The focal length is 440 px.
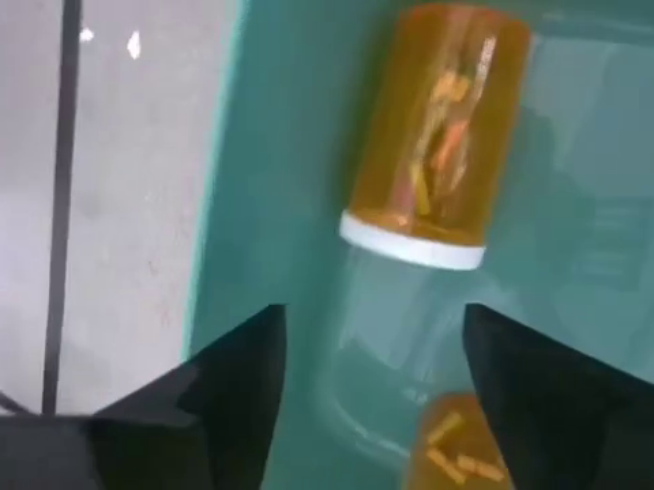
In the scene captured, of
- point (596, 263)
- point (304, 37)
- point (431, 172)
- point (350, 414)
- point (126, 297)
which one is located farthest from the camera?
point (126, 297)

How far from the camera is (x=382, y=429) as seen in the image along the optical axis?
0.595ft

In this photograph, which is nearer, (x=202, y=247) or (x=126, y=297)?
(x=202, y=247)

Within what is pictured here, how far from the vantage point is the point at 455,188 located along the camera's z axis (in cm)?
12.1

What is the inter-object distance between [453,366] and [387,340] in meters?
0.027

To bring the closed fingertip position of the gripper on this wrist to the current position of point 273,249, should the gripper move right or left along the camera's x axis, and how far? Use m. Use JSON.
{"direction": "left", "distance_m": 0.027}

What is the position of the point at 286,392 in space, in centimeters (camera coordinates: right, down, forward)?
(-1.5, 5.6, 16.8)

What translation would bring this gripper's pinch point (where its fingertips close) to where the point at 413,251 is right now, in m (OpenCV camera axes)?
(0.011, -0.018, 0.013)

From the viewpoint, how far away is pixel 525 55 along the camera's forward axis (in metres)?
0.120

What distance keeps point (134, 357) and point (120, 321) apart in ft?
0.067

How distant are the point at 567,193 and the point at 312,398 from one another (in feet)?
0.404

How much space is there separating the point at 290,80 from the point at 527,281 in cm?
10.5

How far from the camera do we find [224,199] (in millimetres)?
99

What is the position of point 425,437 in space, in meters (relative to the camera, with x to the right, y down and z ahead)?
(0.039, 0.075, 0.170)

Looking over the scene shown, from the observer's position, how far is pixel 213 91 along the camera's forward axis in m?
0.183

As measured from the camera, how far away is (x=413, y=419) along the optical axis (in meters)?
0.176

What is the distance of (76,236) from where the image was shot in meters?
0.235

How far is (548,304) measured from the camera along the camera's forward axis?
0.150 meters

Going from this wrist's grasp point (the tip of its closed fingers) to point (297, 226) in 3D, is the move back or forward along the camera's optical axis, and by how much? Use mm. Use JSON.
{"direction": "forward", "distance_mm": 19}

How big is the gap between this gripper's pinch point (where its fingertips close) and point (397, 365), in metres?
0.072

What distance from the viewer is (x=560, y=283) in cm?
14.7

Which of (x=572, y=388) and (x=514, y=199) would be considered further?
(x=514, y=199)

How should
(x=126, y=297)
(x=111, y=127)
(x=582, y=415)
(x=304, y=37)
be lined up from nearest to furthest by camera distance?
(x=582, y=415)
(x=304, y=37)
(x=111, y=127)
(x=126, y=297)

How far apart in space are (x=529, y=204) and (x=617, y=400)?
9.6cm

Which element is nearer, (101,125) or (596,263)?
(596,263)

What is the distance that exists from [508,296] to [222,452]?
12.0 centimetres

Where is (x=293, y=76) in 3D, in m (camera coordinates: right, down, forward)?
(-0.008, -0.038, 0.101)
